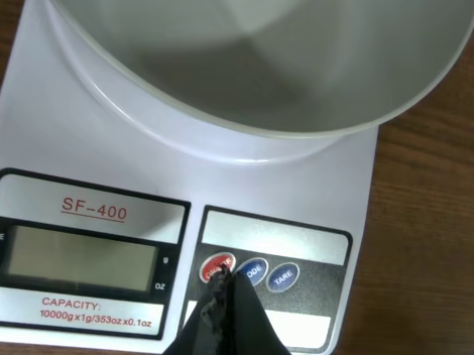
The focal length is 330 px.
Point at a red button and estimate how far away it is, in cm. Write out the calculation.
Pixel: (221, 258)
Endpoints: (199, 273), (234, 257)
Apparent span = sqrt((234 - 199)^2 + (273 - 257)^2) = 38 px
Real span: about 1.5 cm
Distance from the camera = focal length * real span / apparent span = 330 * 1.5 / 38 = 13.0 cm
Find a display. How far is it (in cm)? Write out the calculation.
Pixel: (55, 255)
Endpoints: (11, 250), (153, 266)
Apparent span = sqrt((153 - 11)^2 + (266 - 250)^2) = 143 px
Real span: about 5.0 cm
Distance from the camera = focal length * real span / apparent span = 330 * 5.0 / 143 = 11.5 cm
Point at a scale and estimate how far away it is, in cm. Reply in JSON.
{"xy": [131, 197], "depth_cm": 12.3}
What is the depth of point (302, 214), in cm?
14.0
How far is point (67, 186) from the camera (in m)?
0.12
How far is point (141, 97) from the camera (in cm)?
11.0
